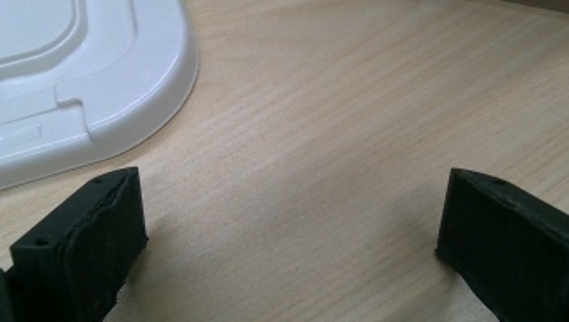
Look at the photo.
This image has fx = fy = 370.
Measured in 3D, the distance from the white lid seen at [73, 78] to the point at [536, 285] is 12.9 centimeters.
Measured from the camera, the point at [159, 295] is 9.3 centimeters away.
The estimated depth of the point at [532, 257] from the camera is 6.9 centimeters.
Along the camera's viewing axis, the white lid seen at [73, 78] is 11.1 centimeters out.
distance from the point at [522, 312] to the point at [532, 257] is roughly 1.1 centimeters
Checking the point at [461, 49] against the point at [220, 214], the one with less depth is the point at [220, 214].
